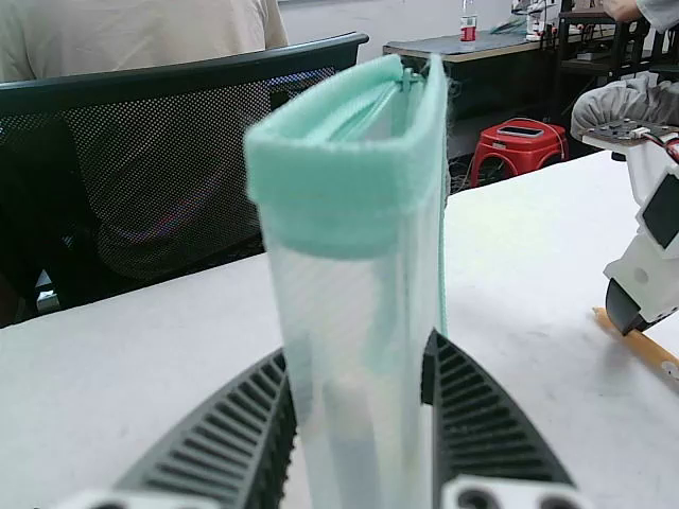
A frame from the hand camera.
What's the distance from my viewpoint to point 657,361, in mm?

Around 326mm.

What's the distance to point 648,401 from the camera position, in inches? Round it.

Point 648,401 sits about 12in away.

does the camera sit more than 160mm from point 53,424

Yes

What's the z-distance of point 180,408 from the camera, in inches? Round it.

I'd say 13in.

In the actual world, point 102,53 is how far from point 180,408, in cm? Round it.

That's roughly 56cm.

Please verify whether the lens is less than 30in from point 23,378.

Yes

